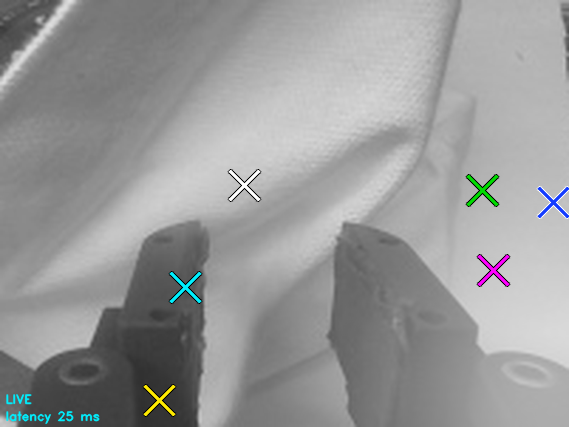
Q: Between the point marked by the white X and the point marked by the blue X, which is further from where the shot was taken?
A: The point marked by the blue X is further.
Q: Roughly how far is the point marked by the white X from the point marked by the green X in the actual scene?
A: ~0.113m
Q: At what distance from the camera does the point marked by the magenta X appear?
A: Depth: 0.197m.
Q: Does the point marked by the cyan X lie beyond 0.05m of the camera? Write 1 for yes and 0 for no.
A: 1
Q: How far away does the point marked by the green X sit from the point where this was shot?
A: I'd say 0.216m.
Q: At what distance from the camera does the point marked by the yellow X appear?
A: Depth: 0.072m.
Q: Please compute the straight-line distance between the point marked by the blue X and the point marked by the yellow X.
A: Roughly 0.173m.
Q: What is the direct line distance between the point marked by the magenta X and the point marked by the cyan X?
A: 0.139m or so.
